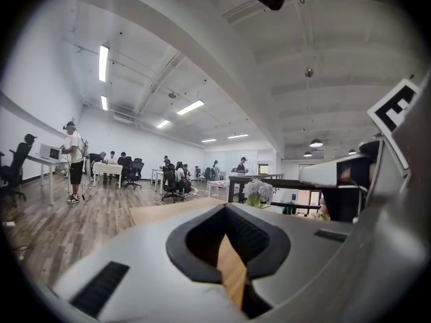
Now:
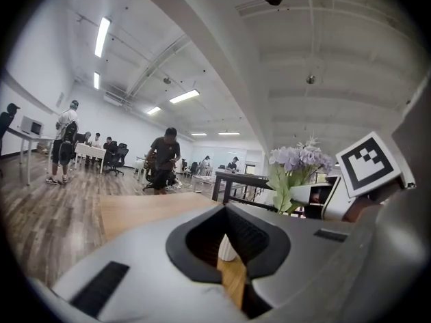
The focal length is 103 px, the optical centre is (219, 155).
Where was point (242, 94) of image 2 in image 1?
[244, 99]
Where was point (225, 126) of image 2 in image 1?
[233, 130]
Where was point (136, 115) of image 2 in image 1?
[146, 129]
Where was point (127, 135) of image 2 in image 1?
[140, 150]
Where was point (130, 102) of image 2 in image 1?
[139, 119]
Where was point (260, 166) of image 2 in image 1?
[273, 165]
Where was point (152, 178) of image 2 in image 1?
[169, 188]
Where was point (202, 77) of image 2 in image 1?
[205, 86]
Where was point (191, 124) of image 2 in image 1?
[200, 132]
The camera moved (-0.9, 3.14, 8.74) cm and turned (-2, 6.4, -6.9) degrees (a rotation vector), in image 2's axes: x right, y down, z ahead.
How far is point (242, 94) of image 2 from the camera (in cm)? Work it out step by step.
Match in image 1: (244, 99)
Lens distortion: too large to triangulate
Depth ≈ 130.9 cm
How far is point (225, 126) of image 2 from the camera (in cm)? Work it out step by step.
Match in image 1: (233, 130)
Lens distortion: small
Without the rotation = (233, 130) rotated by (2, -6.4, 6.9) degrees = (225, 128)
Parallax in y = 128 - 126 = 2 px, too small to triangulate
Depth ≈ 527.9 cm
